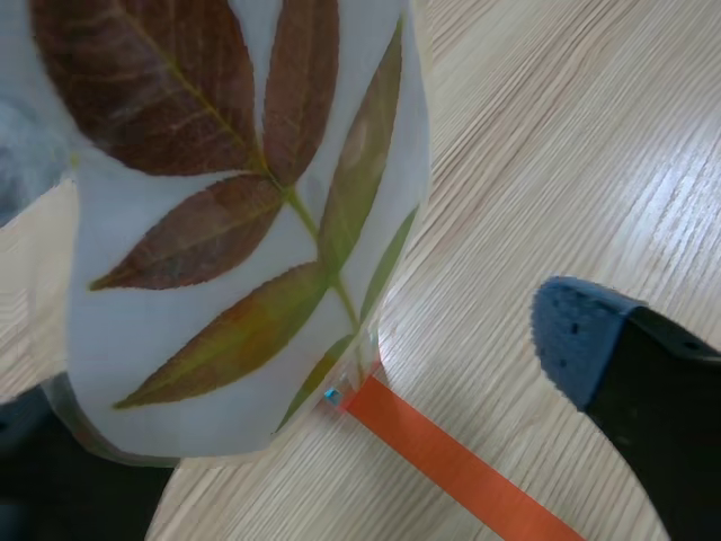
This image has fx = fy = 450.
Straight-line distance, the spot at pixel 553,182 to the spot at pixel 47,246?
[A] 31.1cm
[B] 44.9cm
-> A
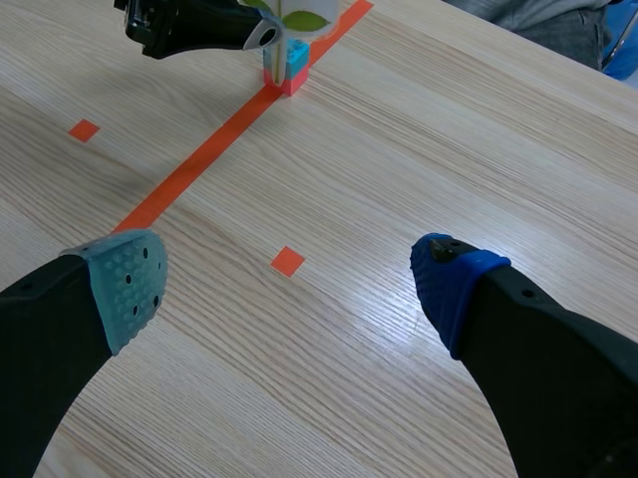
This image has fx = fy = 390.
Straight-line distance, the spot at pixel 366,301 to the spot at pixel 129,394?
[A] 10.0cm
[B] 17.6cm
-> B
